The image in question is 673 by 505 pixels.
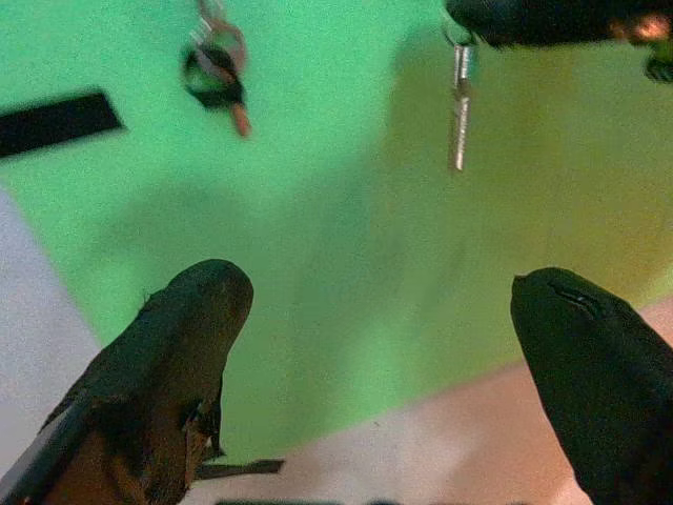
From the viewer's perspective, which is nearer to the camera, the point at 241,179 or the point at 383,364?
the point at 241,179

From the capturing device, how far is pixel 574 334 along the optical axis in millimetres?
75

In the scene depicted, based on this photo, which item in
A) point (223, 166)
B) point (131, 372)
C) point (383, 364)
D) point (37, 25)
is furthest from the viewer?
point (383, 364)

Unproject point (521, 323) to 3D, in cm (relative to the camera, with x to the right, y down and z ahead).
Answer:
(3.9, 1.6, 9.4)

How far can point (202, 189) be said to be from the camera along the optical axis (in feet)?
0.670

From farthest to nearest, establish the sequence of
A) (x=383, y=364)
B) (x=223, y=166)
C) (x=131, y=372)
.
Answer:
(x=383, y=364), (x=223, y=166), (x=131, y=372)

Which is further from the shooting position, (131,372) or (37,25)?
(37,25)

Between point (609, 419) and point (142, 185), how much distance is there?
19.3cm

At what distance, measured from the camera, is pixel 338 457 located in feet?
1.201

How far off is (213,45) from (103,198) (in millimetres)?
84

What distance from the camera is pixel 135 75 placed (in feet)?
0.561

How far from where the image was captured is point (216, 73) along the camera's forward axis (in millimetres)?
172

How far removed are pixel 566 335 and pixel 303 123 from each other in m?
0.159

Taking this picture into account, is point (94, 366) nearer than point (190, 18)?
Yes

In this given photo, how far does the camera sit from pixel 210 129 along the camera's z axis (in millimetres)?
191

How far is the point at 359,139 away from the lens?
0.710ft

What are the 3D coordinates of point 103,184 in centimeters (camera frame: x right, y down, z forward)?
(-10.5, -3.0, 18.9)

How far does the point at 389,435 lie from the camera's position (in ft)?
1.232

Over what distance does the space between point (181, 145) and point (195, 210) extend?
1.29 inches

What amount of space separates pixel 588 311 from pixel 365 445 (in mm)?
337

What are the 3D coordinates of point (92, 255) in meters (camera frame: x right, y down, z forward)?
(-0.119, 0.002, 0.205)

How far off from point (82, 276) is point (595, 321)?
0.218m

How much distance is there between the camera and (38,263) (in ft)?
0.654
